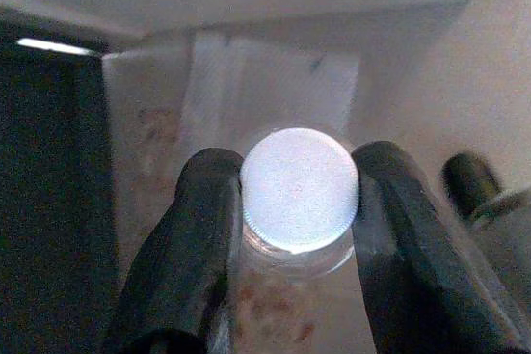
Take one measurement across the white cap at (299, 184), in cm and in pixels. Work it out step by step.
Actual size: about 2.9 cm
Edges: (299, 128), (299, 252)
Apparent size = 252 - 128 = 124 px
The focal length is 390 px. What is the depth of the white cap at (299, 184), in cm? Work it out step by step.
Distance from the camera = focal length * actual size / apparent size = 390 * 2.9 / 124 = 9.1 cm
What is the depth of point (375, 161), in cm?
9.0
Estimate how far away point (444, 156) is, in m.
0.59
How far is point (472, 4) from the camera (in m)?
0.55
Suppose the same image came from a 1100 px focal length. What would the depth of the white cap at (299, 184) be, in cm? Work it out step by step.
Distance from the camera = focal length * actual size / apparent size = 1100 * 2.9 / 124 = 25.7 cm
